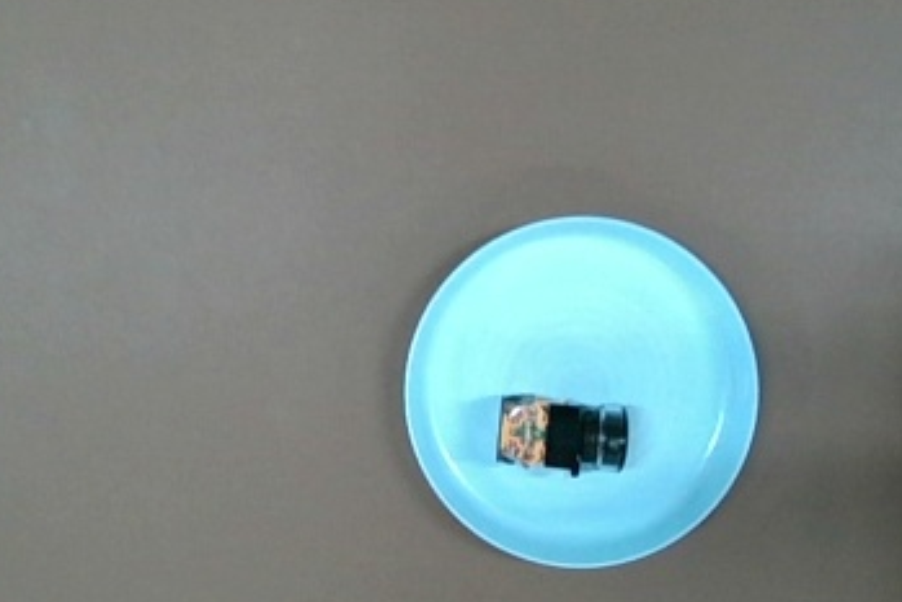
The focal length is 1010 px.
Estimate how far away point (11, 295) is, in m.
0.551
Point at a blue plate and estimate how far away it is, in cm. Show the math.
Pixel: (587, 311)
Endpoints: (407, 392), (758, 392)
Size in pixels = 758 - 407 = 351 px
Actual size ~ 18.6 cm
Distance from the camera = focal length * actual size / size in pixels = 1010 * 18.6 / 351 = 53.5 cm
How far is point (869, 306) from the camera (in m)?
0.541
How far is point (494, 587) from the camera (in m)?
0.550
